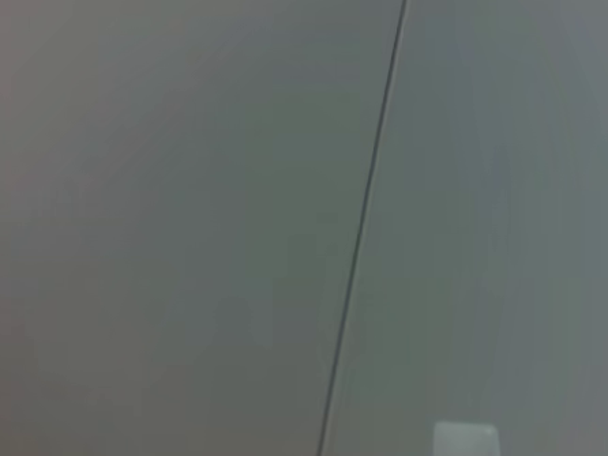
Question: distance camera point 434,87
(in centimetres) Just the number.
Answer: 53.9

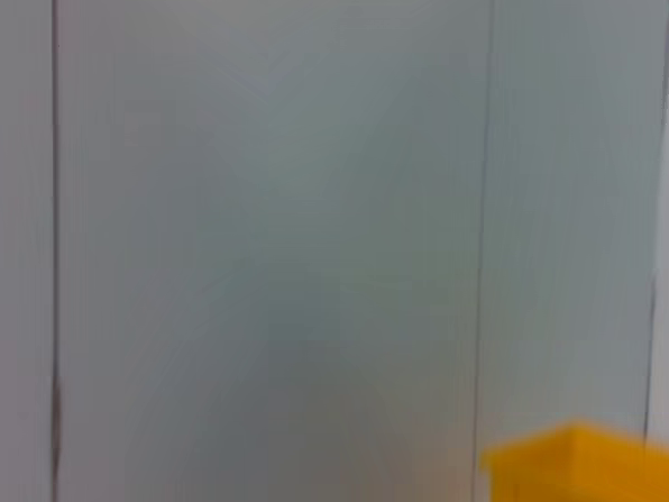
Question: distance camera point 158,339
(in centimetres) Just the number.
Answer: 43.0

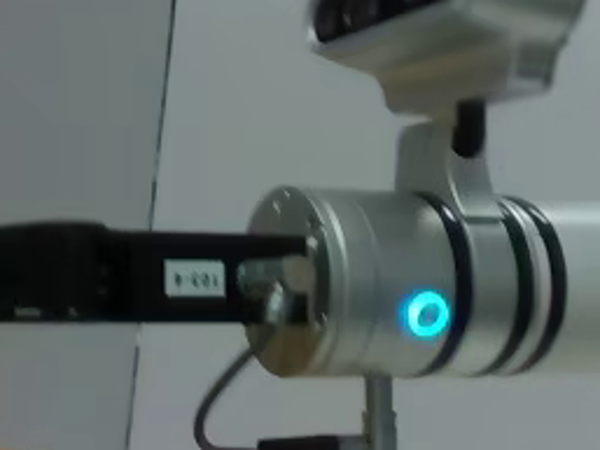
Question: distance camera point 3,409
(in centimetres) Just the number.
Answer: 80.4

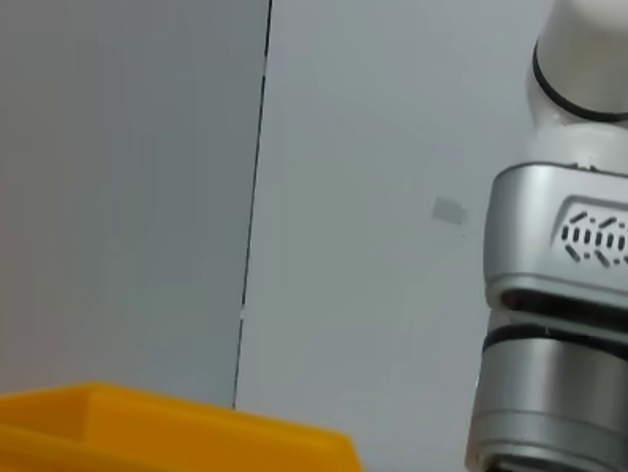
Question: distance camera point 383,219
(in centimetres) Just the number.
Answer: 93.1

